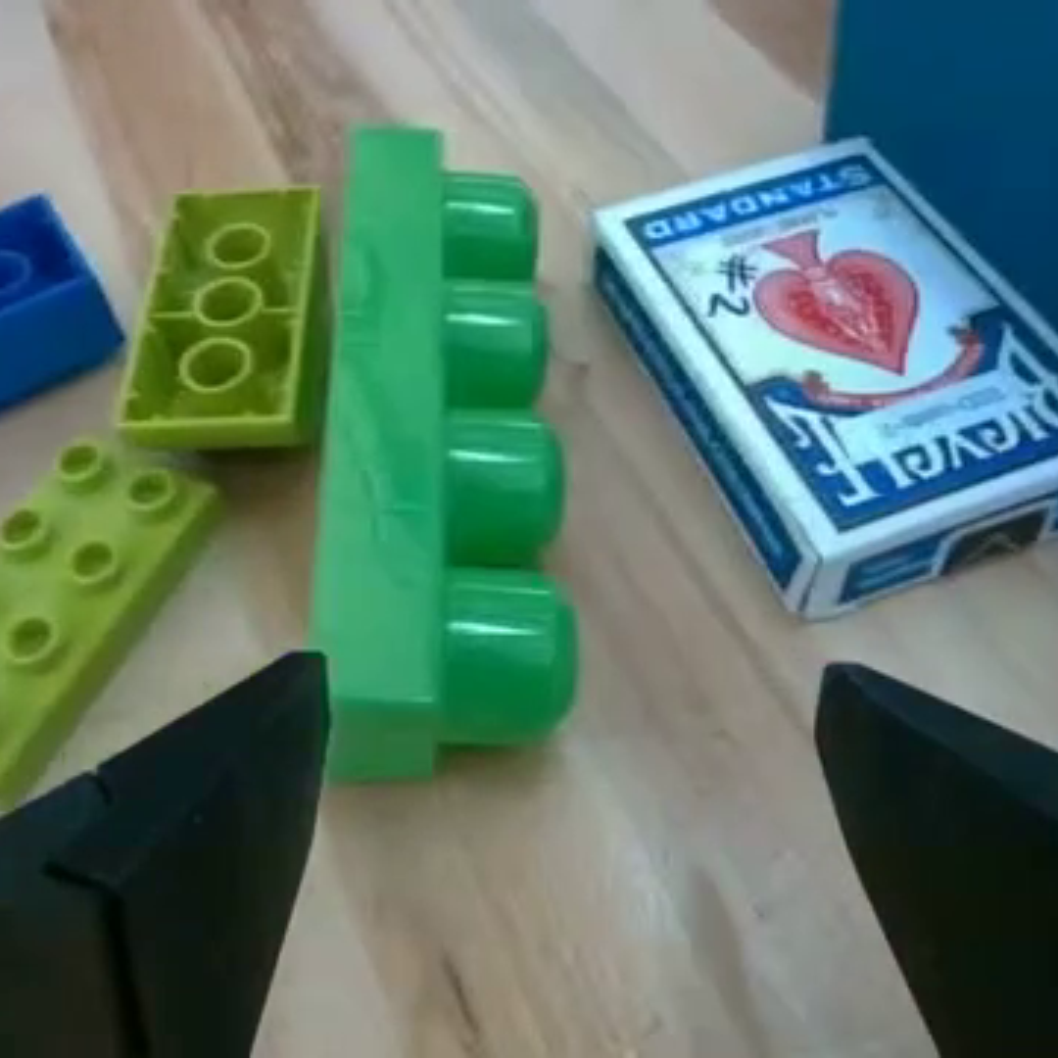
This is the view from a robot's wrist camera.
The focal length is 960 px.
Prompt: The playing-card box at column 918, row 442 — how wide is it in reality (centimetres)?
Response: 6.8 centimetres

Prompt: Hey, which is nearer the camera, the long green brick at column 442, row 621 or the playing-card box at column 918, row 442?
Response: the long green brick

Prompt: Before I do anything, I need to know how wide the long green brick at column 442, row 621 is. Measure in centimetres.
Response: 3.8 centimetres

